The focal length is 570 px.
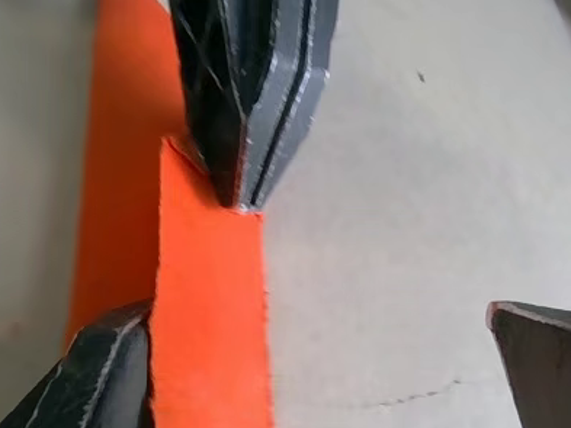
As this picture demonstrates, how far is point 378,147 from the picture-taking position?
0.174 m

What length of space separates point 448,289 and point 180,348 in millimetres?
93

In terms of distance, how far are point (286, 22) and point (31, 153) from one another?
0.177ft

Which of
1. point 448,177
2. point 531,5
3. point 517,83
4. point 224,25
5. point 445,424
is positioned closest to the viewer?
point 224,25

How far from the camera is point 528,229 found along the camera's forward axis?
202 millimetres

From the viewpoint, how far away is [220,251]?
0.114 metres

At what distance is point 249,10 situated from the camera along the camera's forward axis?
0.343 feet

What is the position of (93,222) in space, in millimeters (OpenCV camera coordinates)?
(-37, 2, 110)

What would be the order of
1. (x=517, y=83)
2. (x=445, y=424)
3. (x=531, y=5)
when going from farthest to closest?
(x=531, y=5) → (x=517, y=83) → (x=445, y=424)

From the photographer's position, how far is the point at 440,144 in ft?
0.642

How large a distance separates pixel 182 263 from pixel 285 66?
41 millimetres

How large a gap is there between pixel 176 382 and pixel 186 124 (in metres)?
0.063

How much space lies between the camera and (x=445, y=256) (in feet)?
0.547

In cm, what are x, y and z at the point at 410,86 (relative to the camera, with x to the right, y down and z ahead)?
(4.4, -4.5, 20.2)

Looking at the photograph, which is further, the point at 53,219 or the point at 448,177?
the point at 448,177

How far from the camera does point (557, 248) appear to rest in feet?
0.682

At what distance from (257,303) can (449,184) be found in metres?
0.094

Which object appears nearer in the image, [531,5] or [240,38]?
[240,38]

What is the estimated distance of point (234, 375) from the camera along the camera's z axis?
10.5 centimetres

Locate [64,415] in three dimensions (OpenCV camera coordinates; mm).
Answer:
(-25, 23, 64)

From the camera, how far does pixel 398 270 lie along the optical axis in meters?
0.152

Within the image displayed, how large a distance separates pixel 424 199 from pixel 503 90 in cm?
9.7

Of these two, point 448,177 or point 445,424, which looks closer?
point 445,424
